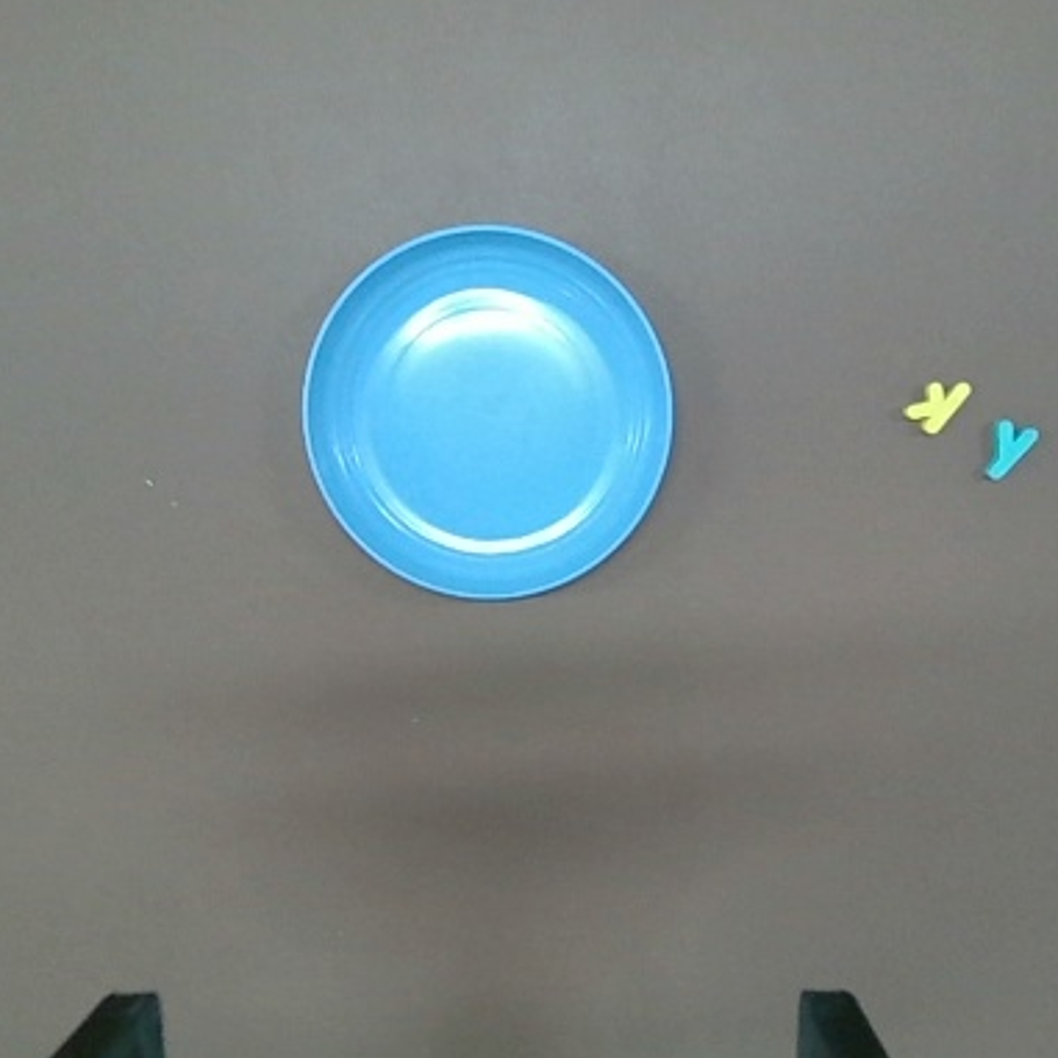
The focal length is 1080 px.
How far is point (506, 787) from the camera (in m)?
0.65
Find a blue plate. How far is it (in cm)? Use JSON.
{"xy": [490, 415], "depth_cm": 59.1}
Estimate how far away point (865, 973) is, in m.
0.67
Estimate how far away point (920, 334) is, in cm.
59.1
